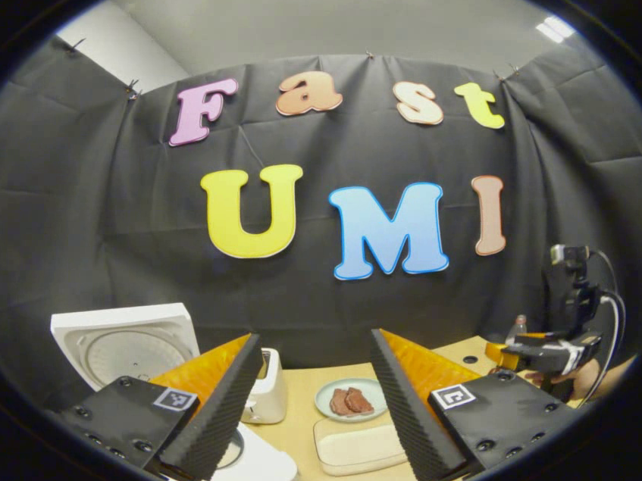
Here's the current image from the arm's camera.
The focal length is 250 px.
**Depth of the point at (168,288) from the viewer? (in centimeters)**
About 73.4 cm.

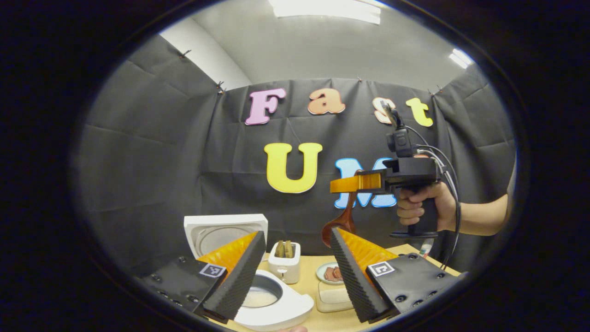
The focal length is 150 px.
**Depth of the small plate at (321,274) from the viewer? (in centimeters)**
About 55.2 cm.

